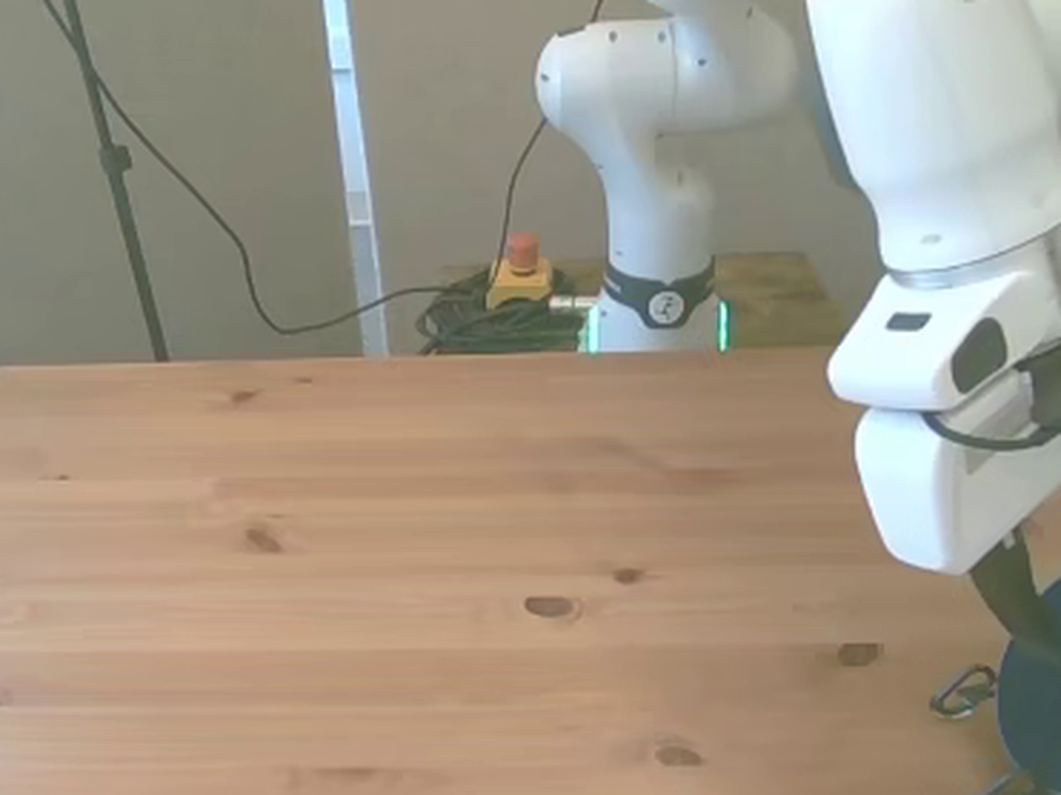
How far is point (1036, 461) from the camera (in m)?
0.510
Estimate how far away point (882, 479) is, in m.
0.495
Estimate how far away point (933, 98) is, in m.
0.442
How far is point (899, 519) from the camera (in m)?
0.497
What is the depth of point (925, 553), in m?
0.494
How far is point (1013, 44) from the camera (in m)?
0.438
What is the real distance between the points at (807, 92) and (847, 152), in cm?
5.9
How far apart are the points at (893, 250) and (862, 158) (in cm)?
4.4
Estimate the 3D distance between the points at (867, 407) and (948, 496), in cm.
5.1
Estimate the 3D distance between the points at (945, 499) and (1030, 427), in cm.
6.2
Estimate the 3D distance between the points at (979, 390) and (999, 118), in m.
0.110
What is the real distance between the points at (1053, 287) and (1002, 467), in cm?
8.3
